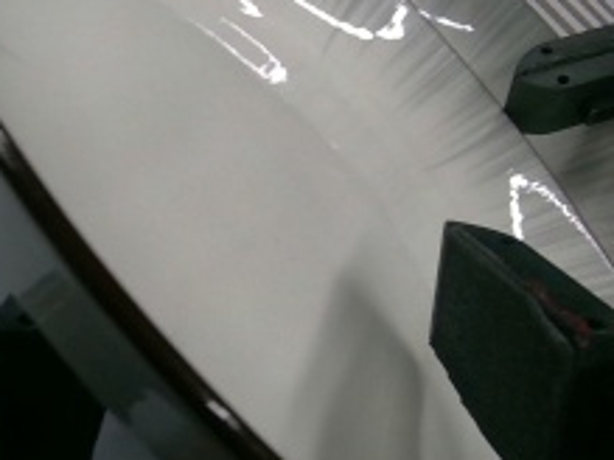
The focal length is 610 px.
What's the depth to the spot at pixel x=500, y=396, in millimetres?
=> The camera is 87mm from the spot at pixel x=500, y=396.
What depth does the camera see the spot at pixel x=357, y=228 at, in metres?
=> It's roughly 0.182m from the lens.
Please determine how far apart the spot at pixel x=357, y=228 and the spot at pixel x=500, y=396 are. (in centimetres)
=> Roughly 9.9cm.
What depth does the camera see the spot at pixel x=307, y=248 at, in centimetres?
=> Its depth is about 16.7cm.
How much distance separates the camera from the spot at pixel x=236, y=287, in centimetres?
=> 14.7cm, roughly.
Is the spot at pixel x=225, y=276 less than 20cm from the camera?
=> yes
